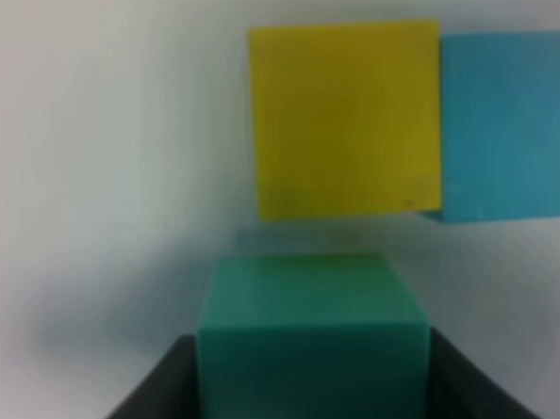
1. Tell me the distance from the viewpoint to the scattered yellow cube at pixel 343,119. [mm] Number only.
119
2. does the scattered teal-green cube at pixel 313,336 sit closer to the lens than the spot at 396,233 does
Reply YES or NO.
YES
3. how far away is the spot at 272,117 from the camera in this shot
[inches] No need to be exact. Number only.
5
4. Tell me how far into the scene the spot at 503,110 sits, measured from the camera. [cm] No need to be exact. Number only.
12
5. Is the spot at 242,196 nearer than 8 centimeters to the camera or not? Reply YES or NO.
NO
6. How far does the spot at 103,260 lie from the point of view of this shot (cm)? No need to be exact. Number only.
16
